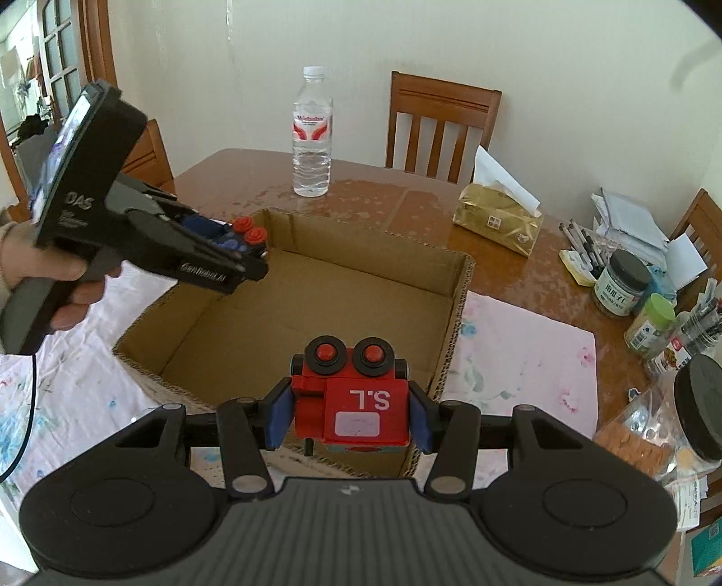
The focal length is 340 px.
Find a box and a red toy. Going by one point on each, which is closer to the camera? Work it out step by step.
Box: at (201, 349), depth ≈ 31.2 cm
Red toy: at (352, 393), depth ≈ 12.4 cm
Compare the depths: 12.4 < 31.2
Closer to the camera: red toy
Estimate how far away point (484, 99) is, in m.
0.902
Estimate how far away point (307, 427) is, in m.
0.125
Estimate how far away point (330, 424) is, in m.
0.120
